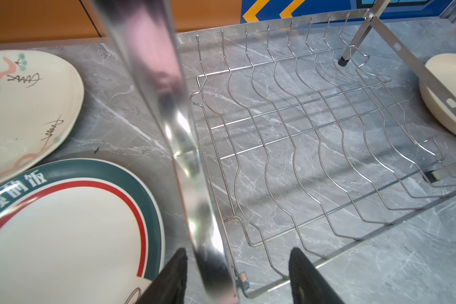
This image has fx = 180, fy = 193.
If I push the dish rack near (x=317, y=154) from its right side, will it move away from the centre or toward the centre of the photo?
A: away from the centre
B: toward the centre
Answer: B
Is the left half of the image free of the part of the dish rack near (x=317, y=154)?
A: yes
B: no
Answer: A
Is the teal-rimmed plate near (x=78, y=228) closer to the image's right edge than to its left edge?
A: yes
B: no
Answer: B
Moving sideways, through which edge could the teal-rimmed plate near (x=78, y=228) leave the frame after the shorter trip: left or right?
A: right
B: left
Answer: B
